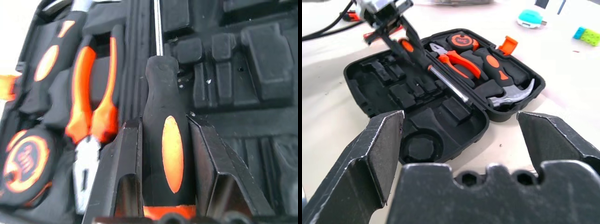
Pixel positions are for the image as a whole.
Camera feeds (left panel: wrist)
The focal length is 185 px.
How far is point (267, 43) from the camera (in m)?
0.111
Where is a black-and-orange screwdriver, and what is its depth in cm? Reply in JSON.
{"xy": [171, 148], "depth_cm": 7.4}
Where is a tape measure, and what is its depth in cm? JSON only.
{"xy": [26, 158], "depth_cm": 15.0}
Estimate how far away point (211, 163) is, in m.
0.061
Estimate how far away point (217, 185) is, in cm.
5.9
